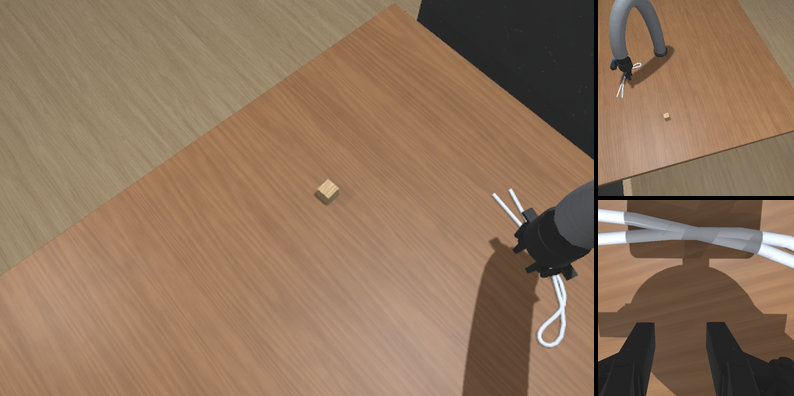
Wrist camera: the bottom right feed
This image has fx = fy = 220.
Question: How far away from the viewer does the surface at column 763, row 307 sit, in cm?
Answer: Approximately 13.4 centimetres

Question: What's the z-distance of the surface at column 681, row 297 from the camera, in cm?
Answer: Approximately 13.1 centimetres

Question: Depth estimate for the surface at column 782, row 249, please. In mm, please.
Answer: Approximately 122 millimetres

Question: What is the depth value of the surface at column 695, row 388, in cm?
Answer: Approximately 15.4 centimetres

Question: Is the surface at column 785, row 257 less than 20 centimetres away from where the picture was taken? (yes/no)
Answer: Yes

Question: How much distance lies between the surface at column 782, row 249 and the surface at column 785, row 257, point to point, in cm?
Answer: Approximately 0.7 centimetres

